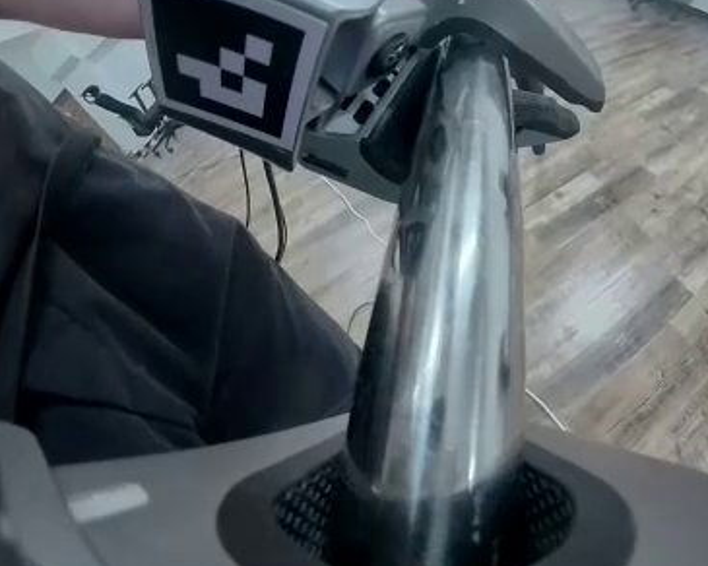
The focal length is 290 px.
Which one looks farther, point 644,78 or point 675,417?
point 644,78

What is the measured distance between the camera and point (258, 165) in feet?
5.926

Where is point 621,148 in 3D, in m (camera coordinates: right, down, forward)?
(1.047, -0.561, 0.810)

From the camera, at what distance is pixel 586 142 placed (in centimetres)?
89.3

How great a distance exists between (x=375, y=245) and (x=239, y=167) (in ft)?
4.399

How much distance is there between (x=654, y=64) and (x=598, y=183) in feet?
4.180

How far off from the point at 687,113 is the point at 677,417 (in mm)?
1446

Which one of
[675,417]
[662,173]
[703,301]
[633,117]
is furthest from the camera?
[633,117]

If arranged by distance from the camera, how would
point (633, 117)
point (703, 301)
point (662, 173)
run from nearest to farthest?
point (703, 301) → point (662, 173) → point (633, 117)

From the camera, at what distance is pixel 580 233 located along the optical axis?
75.9 cm

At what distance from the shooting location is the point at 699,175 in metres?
0.602

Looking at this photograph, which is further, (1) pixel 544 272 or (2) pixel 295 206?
(2) pixel 295 206

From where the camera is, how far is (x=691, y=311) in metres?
0.494

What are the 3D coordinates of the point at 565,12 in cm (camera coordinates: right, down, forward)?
(161.7, -233.6, 150.9)

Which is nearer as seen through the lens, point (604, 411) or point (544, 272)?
point (604, 411)

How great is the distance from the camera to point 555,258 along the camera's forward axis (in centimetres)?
76.6

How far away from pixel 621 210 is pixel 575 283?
0.359 metres

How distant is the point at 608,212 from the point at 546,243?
0.885ft

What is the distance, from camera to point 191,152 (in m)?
2.576

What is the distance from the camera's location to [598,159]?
839 mm

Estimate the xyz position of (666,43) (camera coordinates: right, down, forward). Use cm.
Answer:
(203.0, -172.5, 93.9)

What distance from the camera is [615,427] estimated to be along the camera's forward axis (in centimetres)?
50.3

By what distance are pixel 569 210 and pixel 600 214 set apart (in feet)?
0.362
